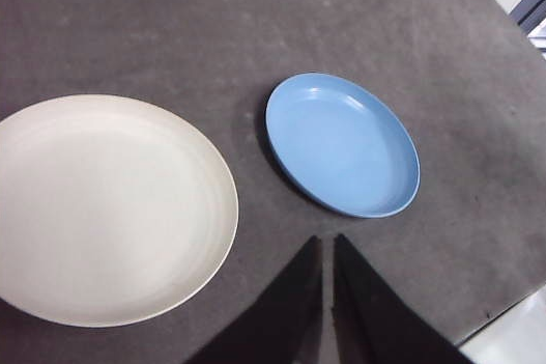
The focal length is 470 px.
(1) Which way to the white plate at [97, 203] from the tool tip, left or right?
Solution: Relative to my fingers, the white plate at [97, 203] is on my left.
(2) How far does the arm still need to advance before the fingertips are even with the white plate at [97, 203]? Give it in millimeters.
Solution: Along the gripper's pointing direction, the white plate at [97, 203] lies ahead of the fingertips by 236 mm.
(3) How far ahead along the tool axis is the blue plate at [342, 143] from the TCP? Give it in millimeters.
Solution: The approach depth from the fingertips to the blue plate at [342, 143] is about 414 mm.
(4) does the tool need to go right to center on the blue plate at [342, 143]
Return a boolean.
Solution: True
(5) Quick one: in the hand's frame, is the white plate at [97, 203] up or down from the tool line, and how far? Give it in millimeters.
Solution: The gripper's vertical error to the white plate at [97, 203], expressed in its own frame, is 115 mm down.
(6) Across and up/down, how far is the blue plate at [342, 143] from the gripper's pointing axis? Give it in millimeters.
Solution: In the tool frame, pointing the fingers straight at the blue plate at [342, 143] calls for a shift of 15 mm right and 132 mm down.
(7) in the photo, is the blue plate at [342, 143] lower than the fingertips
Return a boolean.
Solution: False.
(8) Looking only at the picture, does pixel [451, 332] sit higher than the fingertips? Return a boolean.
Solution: False.
